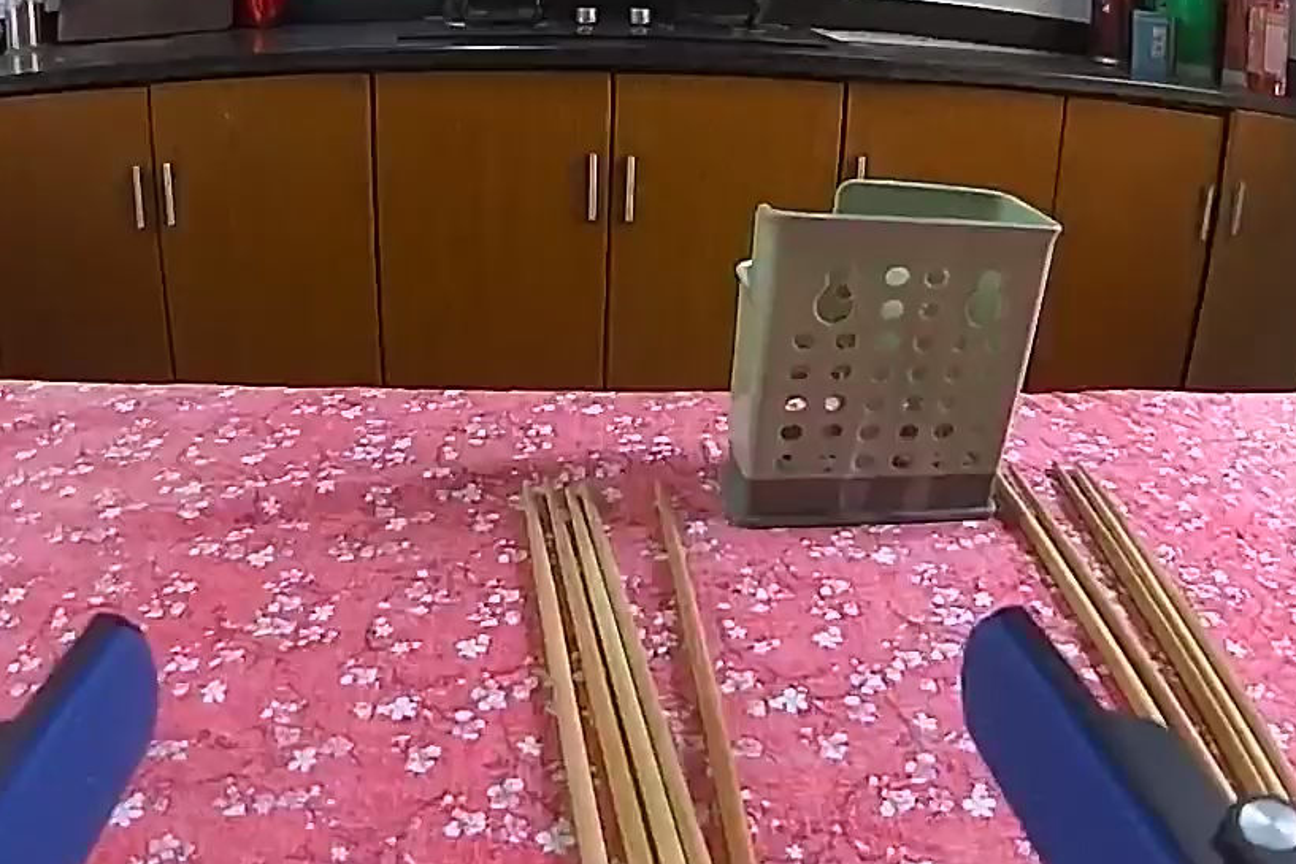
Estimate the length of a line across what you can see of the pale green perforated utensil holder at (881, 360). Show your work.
Real span ≈ 15.7 cm
Opposite edges: (880, 523), (904, 181)
Span in the image = sqrt((904 - 880)^2 + (523 - 181)^2) = 343 px
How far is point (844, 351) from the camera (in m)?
0.391
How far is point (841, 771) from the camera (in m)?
0.278
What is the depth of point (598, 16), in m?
1.698
